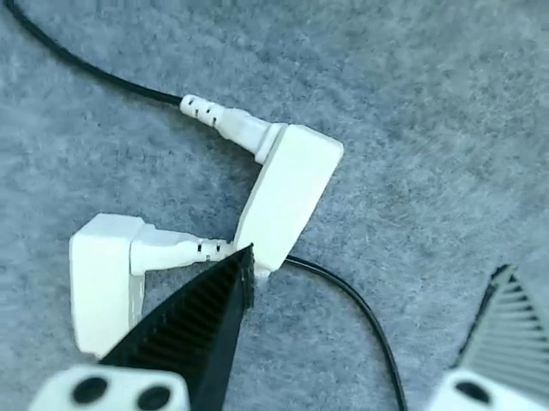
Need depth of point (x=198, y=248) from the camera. Approx. 14.7 centimetres.
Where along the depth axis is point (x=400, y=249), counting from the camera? Approx. 15.5 centimetres.
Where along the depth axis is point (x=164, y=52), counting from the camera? Approx. 14.2 centimetres.
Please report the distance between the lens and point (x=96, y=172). Approx. 15.5 centimetres.
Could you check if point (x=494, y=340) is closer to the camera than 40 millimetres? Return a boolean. False
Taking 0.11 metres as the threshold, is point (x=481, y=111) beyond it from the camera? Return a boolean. True
